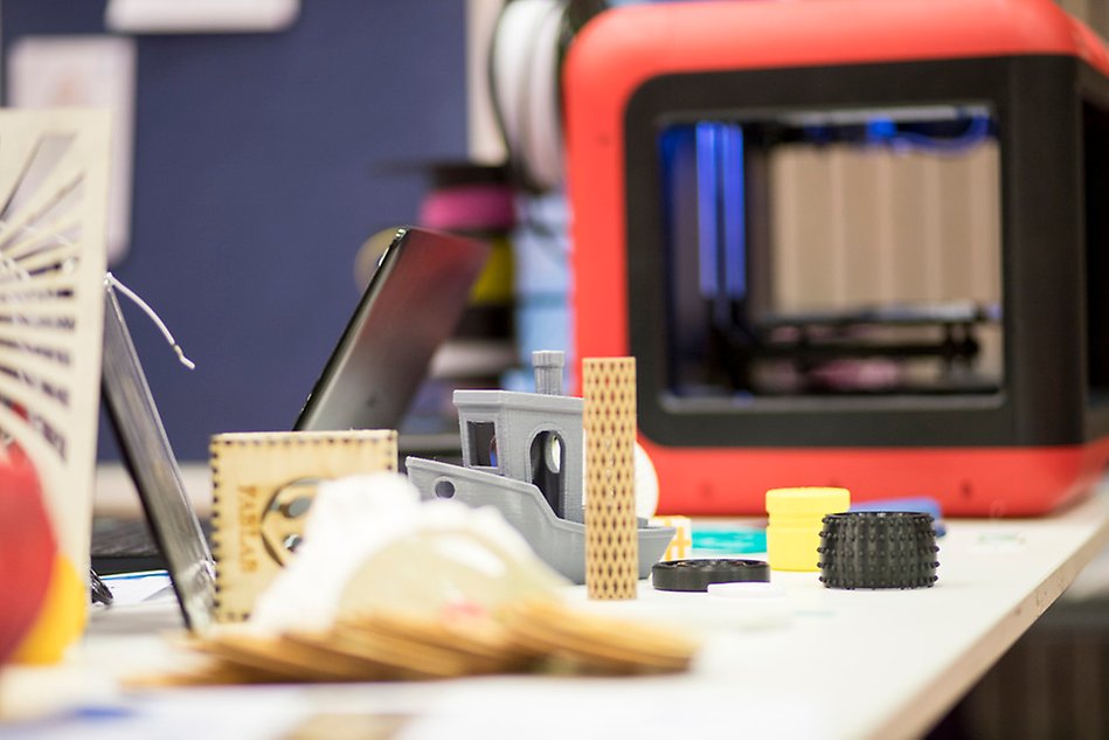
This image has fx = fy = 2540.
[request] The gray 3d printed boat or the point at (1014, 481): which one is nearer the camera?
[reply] The gray 3d printed boat.
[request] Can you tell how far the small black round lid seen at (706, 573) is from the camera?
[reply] The depth is 1.15 m.
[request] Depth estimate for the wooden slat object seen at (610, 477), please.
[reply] The depth is 1.10 m.
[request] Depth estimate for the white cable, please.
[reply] About 1.16 m.
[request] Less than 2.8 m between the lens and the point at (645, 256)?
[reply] yes
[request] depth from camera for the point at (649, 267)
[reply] It's 1.62 m away.
